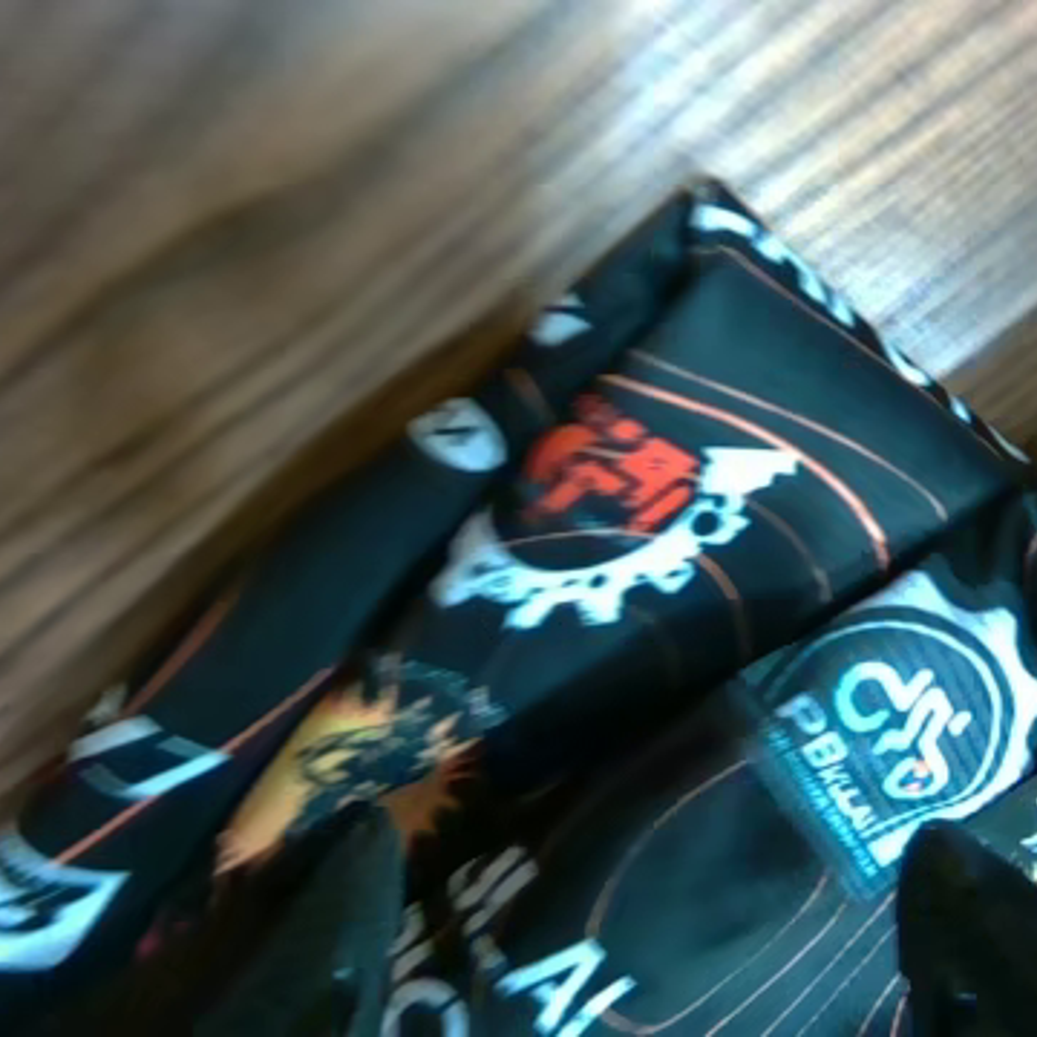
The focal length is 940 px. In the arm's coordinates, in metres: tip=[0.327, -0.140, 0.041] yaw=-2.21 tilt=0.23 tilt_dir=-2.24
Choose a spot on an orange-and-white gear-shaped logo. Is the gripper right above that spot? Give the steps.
Orange-and-white gear-shaped logo: pixel (658, 494)
Going straight down, the gripper lands at: (587, 647)
Gap right in the image ≈ 0.010 m
Gap up in the image ≈ 0.024 m
Image right, in the arm's axes = (cos(yaw), sin(yaw)) = (cos(-2.21), sin(-2.21)) = (-0.597, -0.803)
Image up, in the arm's axes = (-sin(yaw), cos(yaw)) = (0.803, -0.597)
Move = gap right × image right + gap up × image up = 0.010 × (-0.597, -0.803) + 0.024 × (0.803, -0.597) = (0.013, -0.022) m
Goal = tip + move = (0.327, -0.140) + (0.013, -0.022) = (0.340, -0.162) m
Distance to move = √(0.013² + (-0.022)²) = 0.026 m
Lined up (within 0.02 m)? 0.026 ≥ 0.02, so no
